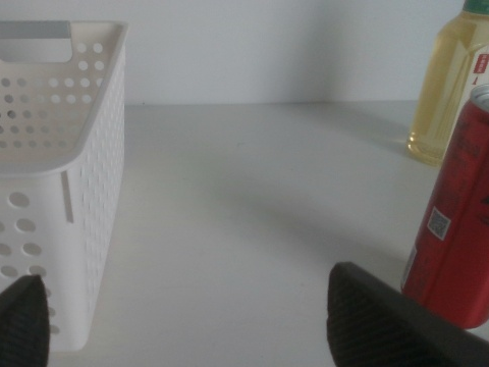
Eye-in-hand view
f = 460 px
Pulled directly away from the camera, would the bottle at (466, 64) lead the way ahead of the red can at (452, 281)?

Yes.

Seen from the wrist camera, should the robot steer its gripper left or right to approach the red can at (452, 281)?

Right.

